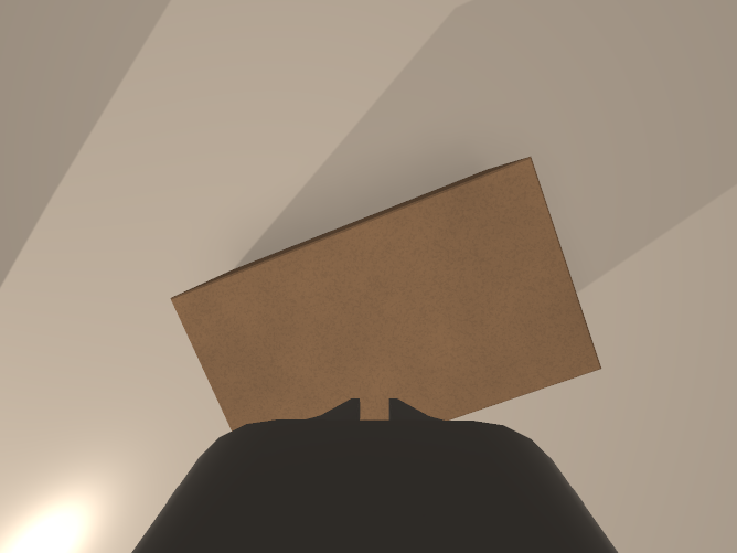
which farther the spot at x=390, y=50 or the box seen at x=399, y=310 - the spot at x=390, y=50
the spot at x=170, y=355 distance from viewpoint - 277 millimetres
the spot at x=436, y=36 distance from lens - 239 millimetres
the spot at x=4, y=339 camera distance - 280 millimetres
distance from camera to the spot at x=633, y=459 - 276 millimetres
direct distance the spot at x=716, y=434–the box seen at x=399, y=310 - 229 millimetres
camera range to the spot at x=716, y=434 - 271 millimetres
